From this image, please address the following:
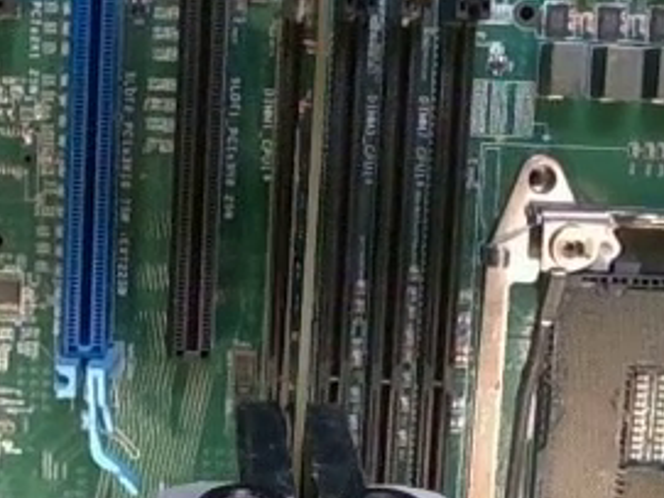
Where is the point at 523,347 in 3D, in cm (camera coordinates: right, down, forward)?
(3.7, 1.9, 19.9)

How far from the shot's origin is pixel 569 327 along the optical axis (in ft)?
0.654

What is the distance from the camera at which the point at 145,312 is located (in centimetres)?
19.0

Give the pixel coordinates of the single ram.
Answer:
(307,305)

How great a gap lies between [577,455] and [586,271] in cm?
3.7

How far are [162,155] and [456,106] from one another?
2.26 inches

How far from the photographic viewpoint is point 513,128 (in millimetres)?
193

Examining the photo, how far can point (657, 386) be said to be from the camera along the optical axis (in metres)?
0.204

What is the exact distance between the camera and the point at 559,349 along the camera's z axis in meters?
0.200

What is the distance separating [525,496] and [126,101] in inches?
4.40

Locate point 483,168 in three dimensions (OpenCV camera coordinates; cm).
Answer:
(2.9, -1.6, 19.4)

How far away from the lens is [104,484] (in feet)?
0.637

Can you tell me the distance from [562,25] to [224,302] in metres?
0.085

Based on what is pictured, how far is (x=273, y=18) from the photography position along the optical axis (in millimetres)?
183

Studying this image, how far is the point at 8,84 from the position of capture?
17.9 centimetres

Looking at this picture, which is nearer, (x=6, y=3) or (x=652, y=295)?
(x=6, y=3)
